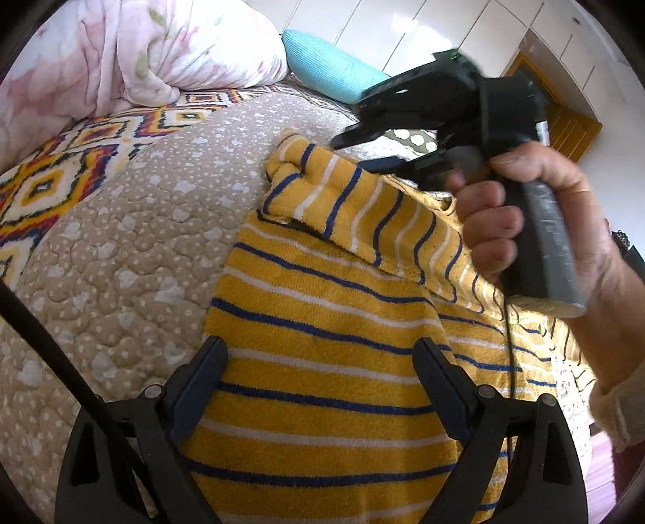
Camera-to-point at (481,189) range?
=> Around 11.2 cm.
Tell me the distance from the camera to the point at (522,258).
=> Close to 9.1 cm.
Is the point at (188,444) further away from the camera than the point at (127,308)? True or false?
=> false
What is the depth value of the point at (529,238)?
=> Around 9.0 cm.
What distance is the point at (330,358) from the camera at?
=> About 13.0 cm.
